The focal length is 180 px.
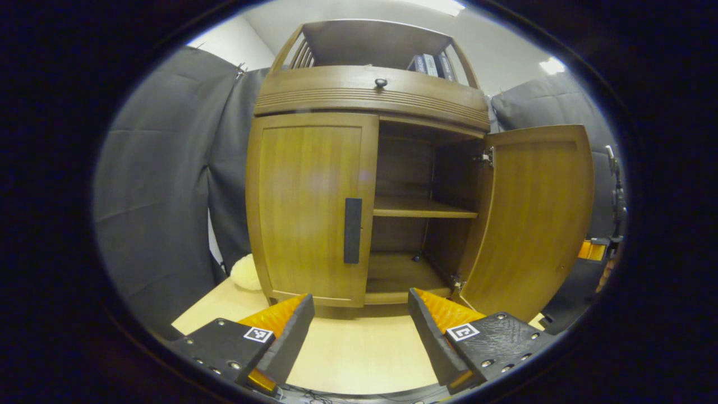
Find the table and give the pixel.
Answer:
(359,348)

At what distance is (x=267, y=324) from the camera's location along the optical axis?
7.2cm

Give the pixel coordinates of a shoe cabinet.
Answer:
[370, 101]
